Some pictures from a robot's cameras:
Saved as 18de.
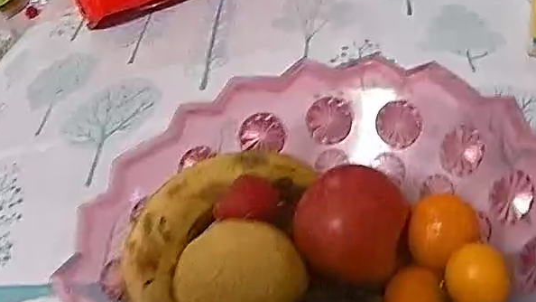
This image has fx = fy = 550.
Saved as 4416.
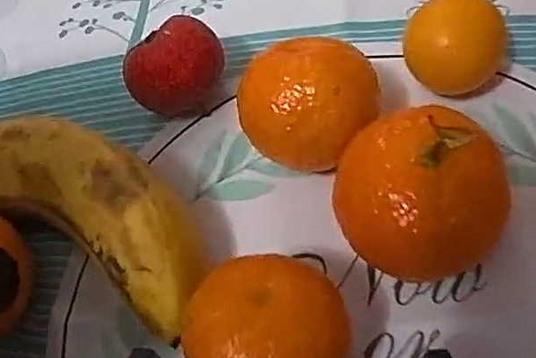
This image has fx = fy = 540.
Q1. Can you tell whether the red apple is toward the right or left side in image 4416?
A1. Left

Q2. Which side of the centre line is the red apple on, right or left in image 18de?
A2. Right

